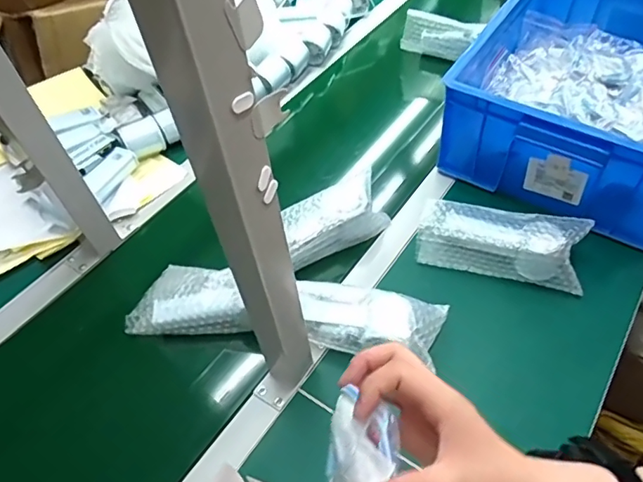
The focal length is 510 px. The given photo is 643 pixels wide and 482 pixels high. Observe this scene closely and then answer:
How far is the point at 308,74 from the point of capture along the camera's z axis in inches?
38.21

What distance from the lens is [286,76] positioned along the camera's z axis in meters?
0.932

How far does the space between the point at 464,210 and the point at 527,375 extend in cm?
24.0

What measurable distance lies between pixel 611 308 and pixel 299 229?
1.369 ft

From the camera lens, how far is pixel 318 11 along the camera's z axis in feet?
3.525

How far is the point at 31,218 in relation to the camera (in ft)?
2.508

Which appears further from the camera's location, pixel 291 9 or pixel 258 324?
pixel 291 9

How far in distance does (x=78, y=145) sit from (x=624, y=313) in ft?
2.719

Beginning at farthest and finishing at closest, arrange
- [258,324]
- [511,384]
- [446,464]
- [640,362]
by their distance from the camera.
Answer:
[640,362], [511,384], [258,324], [446,464]

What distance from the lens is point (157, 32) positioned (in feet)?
0.914

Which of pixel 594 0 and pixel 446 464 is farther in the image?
pixel 594 0

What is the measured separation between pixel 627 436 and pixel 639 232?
0.703 metres

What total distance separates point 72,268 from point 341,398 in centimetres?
54.6

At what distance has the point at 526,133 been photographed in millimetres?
638

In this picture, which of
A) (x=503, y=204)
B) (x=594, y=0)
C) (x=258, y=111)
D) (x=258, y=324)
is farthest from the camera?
(x=594, y=0)

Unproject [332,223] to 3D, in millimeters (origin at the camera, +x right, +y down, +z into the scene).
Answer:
(15, -24, 679)

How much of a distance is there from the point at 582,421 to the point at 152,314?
22.57 inches

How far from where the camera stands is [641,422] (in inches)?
45.51

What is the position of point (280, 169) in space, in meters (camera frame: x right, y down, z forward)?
(-0.146, -0.257, 1.872)

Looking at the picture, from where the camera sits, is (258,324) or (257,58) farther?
(257,58)

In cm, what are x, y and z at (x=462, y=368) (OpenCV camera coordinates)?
(19.4, 17.6, 69.0)

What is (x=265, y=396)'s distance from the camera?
593 millimetres

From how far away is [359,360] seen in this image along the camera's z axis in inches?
12.69
